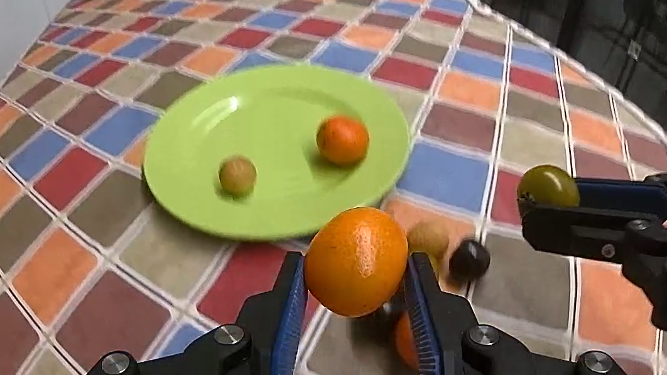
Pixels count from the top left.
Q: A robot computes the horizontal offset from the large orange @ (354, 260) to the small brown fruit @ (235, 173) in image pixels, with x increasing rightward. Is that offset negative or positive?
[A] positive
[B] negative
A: [B] negative
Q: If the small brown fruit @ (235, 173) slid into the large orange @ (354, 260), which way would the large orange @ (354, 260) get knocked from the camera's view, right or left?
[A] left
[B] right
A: [B] right
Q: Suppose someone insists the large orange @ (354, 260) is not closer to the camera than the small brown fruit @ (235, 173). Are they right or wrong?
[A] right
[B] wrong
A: [B] wrong
